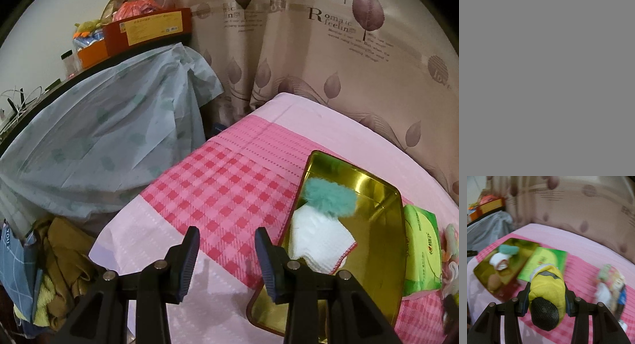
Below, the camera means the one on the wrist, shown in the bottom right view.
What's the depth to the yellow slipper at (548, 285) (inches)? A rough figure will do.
The yellow slipper at (548, 285) sits about 3 inches away.
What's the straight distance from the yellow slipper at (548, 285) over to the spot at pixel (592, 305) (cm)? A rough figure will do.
~5 centimetres
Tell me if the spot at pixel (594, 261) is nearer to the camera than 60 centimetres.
yes
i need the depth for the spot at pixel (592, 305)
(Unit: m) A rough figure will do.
The spot at pixel (592, 305) sits about 0.07 metres away.
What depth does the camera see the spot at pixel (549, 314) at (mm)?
The spot at pixel (549, 314) sits about 70 millimetres away.
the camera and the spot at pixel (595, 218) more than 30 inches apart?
no
